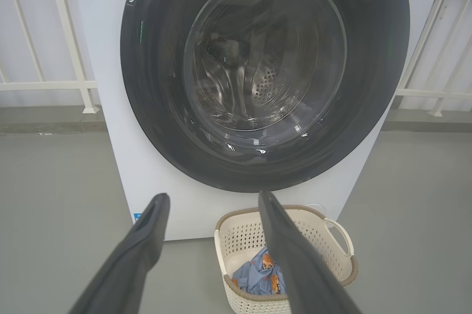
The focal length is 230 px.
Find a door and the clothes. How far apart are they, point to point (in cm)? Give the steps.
Door: pixel (147, 91), depth ~ 36.2 cm
Clothes: pixel (259, 275), depth ~ 48.2 cm
Gap across the image ~ 41.1 cm
Depth gap = 48.2 - 36.2 = 12.0 cm
Total distance = sqrt(gap across the image**2 + depth gap**2) = sqrt(41.1**2 + 12.0**2) = 42.8 cm
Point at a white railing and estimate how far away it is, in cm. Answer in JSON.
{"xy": [11, 85], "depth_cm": 97.7}
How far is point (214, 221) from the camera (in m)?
0.58
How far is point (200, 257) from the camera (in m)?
0.59
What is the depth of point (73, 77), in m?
1.00
